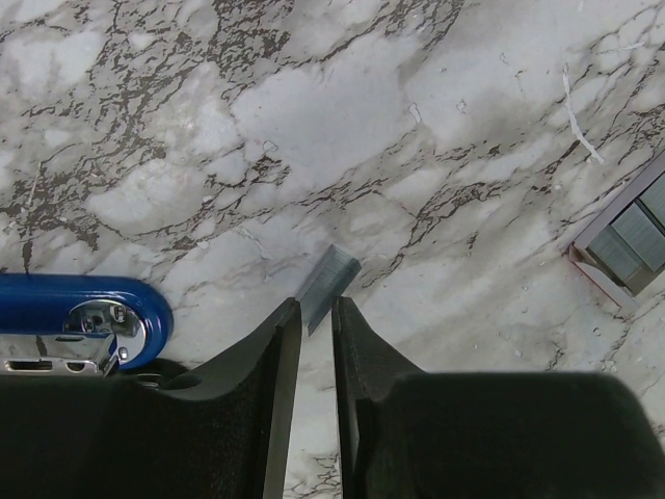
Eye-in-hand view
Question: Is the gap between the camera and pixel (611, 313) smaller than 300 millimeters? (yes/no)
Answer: Yes.

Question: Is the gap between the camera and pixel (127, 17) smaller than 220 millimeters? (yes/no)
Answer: Yes.

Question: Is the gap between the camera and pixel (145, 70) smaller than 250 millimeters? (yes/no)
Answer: Yes.

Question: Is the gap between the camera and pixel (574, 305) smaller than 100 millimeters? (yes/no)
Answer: No.

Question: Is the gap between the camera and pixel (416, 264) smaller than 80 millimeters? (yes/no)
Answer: No.

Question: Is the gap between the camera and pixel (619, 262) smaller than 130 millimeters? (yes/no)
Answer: No.

